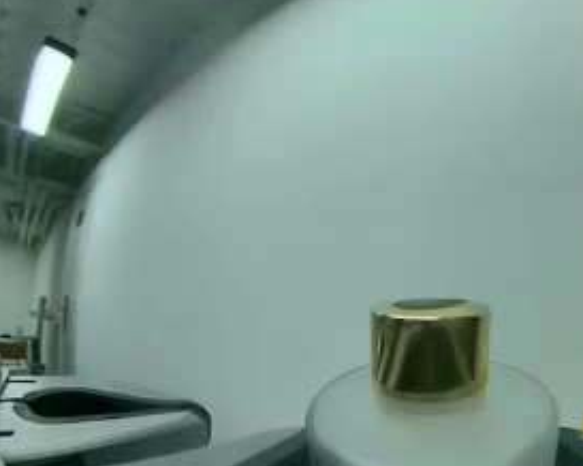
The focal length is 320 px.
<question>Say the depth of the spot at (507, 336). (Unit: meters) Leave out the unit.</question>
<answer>0.360</answer>
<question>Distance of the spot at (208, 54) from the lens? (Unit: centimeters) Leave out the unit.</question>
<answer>160.7</answer>
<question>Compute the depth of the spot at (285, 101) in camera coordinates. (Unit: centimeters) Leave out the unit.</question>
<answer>93.6</answer>
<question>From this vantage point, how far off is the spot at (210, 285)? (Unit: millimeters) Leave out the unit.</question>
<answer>958</answer>
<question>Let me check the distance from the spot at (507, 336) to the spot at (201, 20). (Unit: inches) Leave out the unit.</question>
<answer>87.4</answer>
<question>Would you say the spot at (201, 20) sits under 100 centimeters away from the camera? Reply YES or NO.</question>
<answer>NO</answer>
